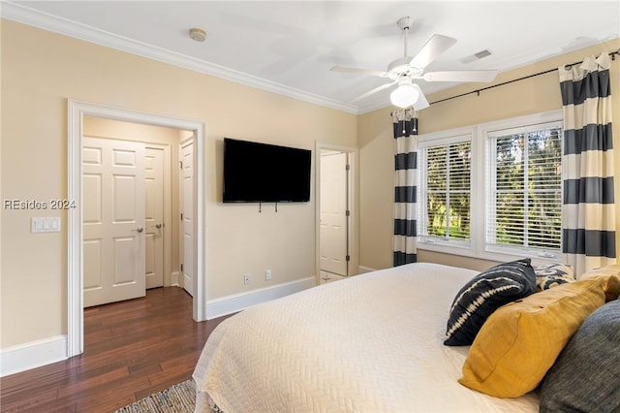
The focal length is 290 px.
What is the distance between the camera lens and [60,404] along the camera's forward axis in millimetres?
1851

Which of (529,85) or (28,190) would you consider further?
(529,85)

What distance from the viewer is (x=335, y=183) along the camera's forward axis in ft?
15.8

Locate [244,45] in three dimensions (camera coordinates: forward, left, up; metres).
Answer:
(2.66, 0.61, 1.50)

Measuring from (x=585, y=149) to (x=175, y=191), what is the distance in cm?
479

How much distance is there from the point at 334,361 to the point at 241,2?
238 centimetres

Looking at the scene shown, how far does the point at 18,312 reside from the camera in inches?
86.7

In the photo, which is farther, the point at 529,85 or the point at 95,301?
the point at 95,301

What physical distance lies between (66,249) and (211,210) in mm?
1264

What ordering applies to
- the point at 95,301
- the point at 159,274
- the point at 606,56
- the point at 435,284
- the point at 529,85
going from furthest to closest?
1. the point at 159,274
2. the point at 95,301
3. the point at 529,85
4. the point at 606,56
5. the point at 435,284

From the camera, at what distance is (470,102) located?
3297 mm

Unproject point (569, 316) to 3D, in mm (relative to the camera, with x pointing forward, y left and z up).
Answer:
(952, -863, -366)

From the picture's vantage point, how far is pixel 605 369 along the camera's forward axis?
2.57 ft

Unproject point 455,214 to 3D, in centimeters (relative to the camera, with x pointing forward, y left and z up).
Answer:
(351, -179, -10)

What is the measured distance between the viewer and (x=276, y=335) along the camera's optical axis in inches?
49.5

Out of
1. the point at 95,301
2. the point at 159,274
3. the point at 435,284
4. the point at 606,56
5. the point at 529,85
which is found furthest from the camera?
the point at 159,274

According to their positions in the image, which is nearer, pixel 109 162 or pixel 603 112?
pixel 603 112

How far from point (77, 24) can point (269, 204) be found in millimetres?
2390

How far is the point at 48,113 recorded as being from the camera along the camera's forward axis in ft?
7.54

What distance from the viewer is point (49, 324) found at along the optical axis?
7.61 ft

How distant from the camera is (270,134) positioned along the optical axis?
359cm

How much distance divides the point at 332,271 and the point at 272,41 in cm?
356

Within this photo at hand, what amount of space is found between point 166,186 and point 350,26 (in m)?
3.33
